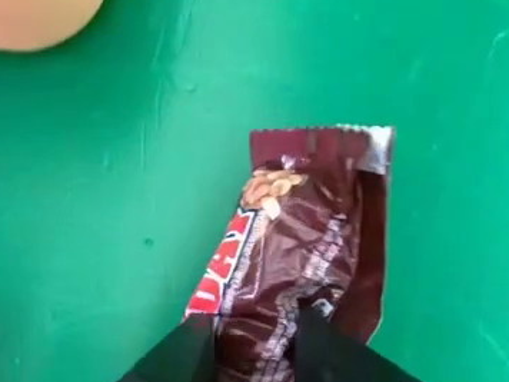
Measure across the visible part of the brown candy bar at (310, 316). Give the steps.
True span: about 4.2 cm
Edges: (188, 308), (377, 321)
Span in the image = sqrt((377 - 188)^2 + (321 - 308)^2) = 189 px
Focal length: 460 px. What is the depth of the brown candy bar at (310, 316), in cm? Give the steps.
Depth = focal length * true span / span in the image = 460 * 4.2 / 189 = 10.2 cm
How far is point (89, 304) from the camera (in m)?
0.12
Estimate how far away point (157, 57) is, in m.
0.12
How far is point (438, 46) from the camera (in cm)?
11.8
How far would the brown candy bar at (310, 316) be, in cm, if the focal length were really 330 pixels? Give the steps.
Depth = focal length * true span / span in the image = 330 * 4.2 / 189 = 7.3 cm
